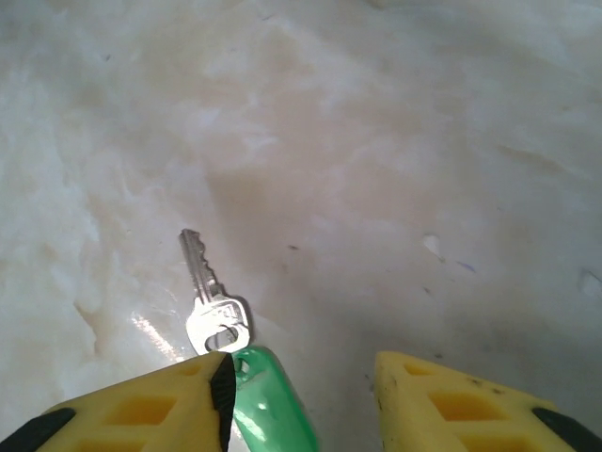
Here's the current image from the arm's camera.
Tell me the distance between the camera and the key near (214, 305). Round it.
6 in
How far away does the spot at (519, 370) sit from the point where this was shot? Round it.
5 in
What is the Euclidean distance between the spot at (48, 266) and the key near (214, 305)? Round it.
3 in
Farther one, the spot at (180, 120) or the spot at (520, 204)?
the spot at (180, 120)
